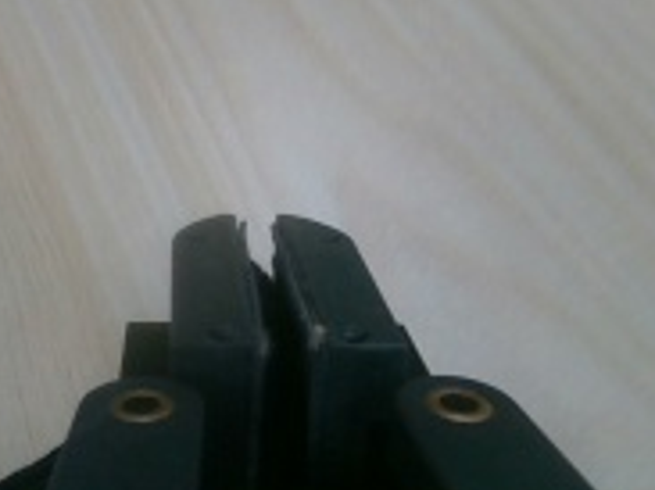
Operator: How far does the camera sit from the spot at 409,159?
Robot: About 16.3 cm.
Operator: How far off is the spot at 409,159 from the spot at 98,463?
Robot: It's about 11.0 cm.
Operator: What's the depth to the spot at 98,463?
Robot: Around 6.5 cm.
